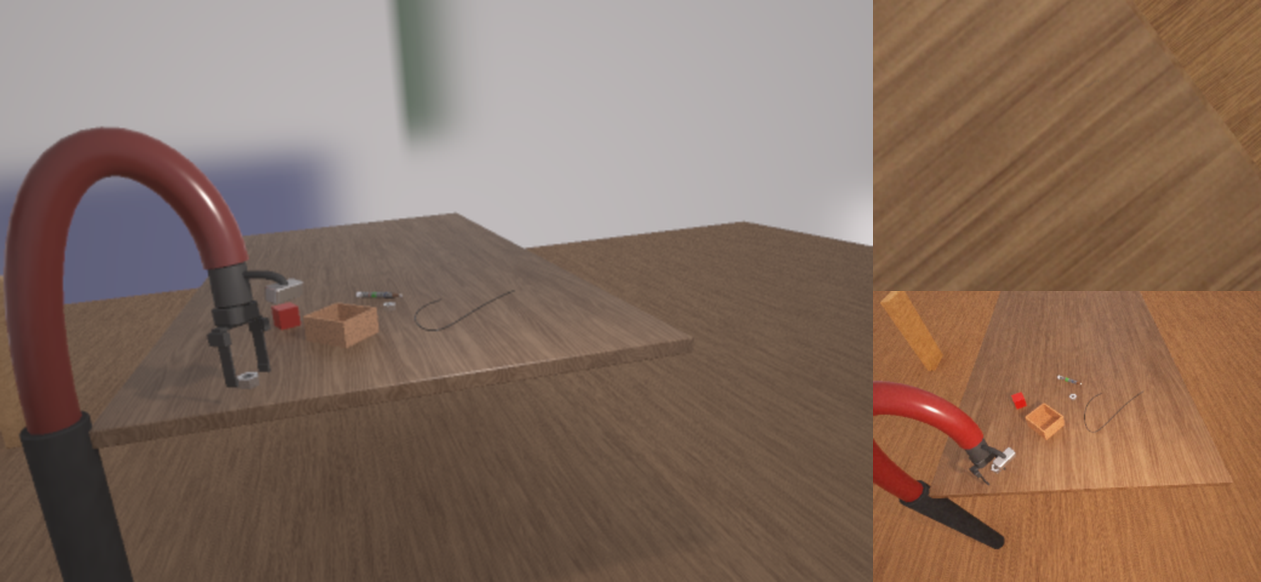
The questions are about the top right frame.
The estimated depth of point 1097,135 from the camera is 6 inches.
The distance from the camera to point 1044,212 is 6 inches.
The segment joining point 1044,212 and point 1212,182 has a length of 2 inches.
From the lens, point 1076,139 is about 6 inches away.
